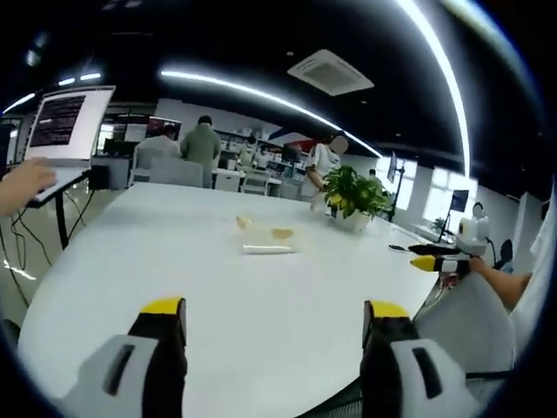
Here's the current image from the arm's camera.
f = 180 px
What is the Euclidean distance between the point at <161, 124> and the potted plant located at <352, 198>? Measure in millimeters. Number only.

3170

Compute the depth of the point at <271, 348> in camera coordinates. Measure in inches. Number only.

7.5

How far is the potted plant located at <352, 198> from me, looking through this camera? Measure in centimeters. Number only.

83.3

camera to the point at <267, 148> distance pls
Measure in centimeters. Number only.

599.7

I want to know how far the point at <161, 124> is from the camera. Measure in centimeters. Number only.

239.9

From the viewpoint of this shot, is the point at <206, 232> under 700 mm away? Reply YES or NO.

YES

